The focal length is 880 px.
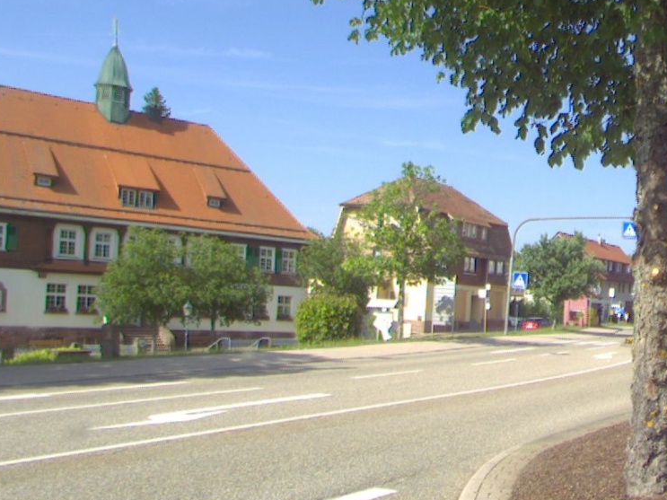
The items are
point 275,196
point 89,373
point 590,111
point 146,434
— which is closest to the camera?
point 590,111

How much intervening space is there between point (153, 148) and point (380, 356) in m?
48.5

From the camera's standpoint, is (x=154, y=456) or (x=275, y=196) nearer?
(x=154, y=456)

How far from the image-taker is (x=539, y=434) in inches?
429

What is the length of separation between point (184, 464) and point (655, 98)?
5.51m

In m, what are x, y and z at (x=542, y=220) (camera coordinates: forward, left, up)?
(43.73, -10.59, 1.51)

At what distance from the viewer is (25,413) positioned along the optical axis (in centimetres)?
1244

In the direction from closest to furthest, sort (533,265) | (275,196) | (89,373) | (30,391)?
(30,391) → (89,373) → (533,265) → (275,196)

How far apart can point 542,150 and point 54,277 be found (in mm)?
57864

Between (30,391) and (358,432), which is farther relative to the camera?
(30,391)

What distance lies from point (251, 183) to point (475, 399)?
60374 millimetres

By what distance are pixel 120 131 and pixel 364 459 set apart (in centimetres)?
6463

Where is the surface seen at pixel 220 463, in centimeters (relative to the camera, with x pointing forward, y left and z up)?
(896, 106, -202)

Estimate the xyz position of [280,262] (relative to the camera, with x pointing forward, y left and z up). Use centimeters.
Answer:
(7190, 385, -100)

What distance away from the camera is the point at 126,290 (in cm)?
5559

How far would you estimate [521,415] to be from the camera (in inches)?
510

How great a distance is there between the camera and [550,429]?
11.4 m

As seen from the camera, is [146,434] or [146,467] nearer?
[146,467]

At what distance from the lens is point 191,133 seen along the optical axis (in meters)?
74.9

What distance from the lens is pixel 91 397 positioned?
1445 centimetres

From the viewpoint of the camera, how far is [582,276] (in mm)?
52270

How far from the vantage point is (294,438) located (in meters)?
10.5

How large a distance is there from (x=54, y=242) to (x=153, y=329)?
8.58 meters
